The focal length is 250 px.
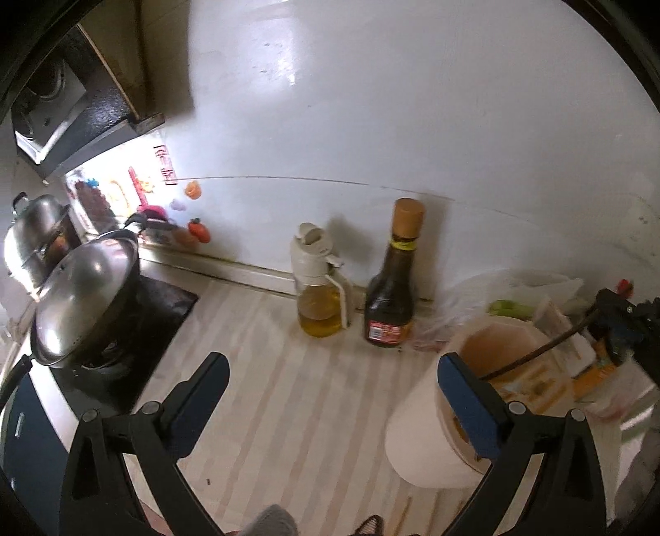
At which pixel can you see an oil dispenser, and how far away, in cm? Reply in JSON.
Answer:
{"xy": [319, 284], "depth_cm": 28.9}

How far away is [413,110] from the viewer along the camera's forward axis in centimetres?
19.1

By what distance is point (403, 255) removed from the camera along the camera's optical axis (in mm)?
245

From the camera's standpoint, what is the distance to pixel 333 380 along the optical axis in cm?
32.4

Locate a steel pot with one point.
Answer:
[33, 235]

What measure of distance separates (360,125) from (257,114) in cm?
11.6

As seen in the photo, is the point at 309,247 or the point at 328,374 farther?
the point at 328,374

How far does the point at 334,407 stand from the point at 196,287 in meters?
0.336

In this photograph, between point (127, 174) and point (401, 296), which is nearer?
point (401, 296)

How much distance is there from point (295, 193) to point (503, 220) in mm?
255

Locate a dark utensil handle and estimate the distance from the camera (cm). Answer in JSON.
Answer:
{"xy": [536, 350], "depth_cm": 14.7}

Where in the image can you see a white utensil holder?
[429,437]

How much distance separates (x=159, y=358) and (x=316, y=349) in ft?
0.867

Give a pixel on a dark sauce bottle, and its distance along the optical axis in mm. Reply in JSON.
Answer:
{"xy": [392, 288], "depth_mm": 275}

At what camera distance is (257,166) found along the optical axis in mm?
280

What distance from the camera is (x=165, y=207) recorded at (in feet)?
1.233

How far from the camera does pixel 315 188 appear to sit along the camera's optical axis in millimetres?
285

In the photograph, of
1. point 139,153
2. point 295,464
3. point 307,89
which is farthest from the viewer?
point 139,153

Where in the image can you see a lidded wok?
(82, 297)

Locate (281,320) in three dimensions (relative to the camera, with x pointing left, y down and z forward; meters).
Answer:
(0.079, 0.068, 0.390)

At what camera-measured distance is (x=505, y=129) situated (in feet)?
0.554

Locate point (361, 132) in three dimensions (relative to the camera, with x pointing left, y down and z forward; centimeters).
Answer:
(-3.0, -14.6, 22.2)

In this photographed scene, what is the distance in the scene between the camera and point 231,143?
0.262 metres
